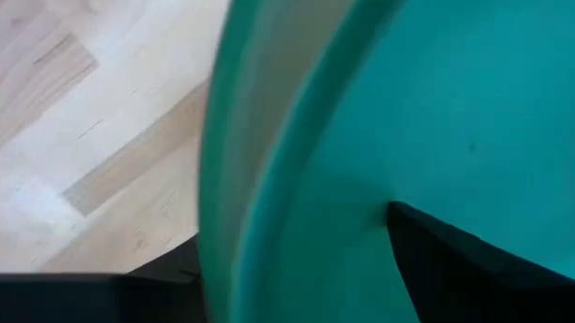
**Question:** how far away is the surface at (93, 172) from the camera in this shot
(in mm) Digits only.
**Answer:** 135

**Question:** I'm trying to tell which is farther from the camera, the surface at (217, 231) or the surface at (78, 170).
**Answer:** surface at (78, 170)

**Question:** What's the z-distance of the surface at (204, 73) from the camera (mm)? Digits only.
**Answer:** 121

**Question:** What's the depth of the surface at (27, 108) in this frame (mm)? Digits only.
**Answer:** 126

